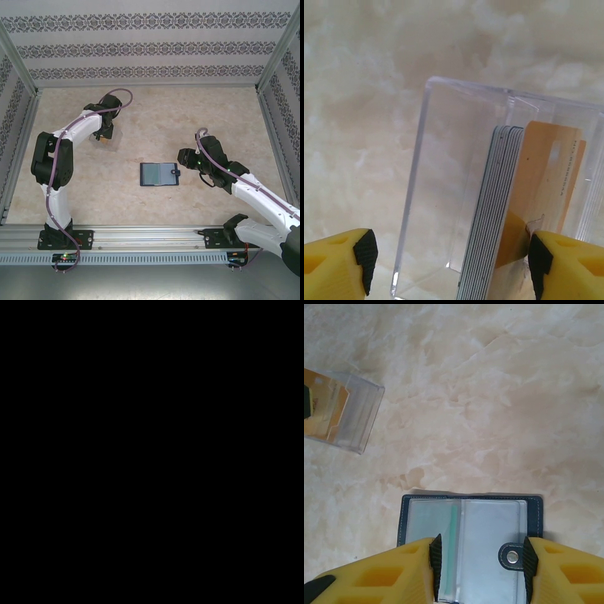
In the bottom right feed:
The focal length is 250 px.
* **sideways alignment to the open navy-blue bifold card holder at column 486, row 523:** 0.6 cm to the right
